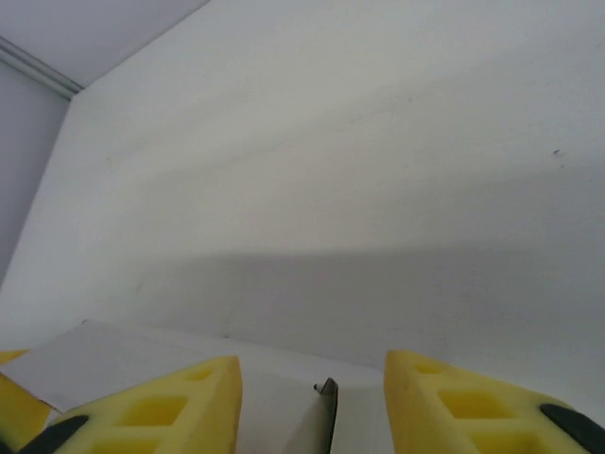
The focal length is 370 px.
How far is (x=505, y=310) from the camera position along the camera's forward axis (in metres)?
0.169

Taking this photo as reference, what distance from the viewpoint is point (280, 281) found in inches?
9.82

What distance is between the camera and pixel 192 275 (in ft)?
0.995

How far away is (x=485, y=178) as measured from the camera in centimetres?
19.6

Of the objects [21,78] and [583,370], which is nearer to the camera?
[583,370]

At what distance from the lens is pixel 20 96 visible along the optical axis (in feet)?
2.158

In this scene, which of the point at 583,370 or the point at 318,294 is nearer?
the point at 583,370

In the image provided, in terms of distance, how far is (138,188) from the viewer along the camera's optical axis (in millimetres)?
407

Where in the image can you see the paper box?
(105, 363)

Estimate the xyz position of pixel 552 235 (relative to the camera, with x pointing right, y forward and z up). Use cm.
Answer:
(11.5, 16.9, -0.4)

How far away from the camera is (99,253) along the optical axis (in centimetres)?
40.6

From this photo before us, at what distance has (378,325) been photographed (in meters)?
0.201

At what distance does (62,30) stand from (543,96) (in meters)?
0.677

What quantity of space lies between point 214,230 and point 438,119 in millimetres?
190

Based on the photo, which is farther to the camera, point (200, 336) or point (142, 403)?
point (200, 336)

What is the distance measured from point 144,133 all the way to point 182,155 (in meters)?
0.108

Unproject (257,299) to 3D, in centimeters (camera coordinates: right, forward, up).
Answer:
(-3.2, 25.5, -5.0)

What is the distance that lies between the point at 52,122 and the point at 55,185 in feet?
0.693
